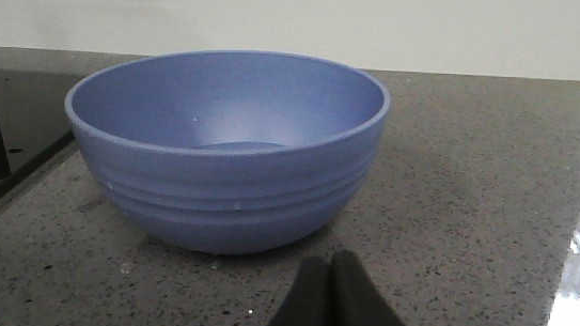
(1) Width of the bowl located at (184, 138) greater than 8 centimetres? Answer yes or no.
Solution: Yes.
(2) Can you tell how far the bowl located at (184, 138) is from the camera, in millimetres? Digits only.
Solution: 318
